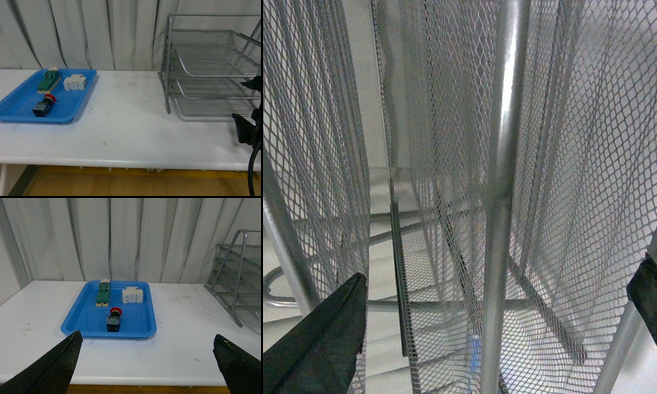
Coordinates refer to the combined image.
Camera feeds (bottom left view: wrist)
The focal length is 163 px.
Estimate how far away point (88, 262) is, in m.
0.692
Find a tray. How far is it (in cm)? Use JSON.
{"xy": [82, 325], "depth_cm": 50.4}
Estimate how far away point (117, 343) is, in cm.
44.2
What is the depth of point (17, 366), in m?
0.377
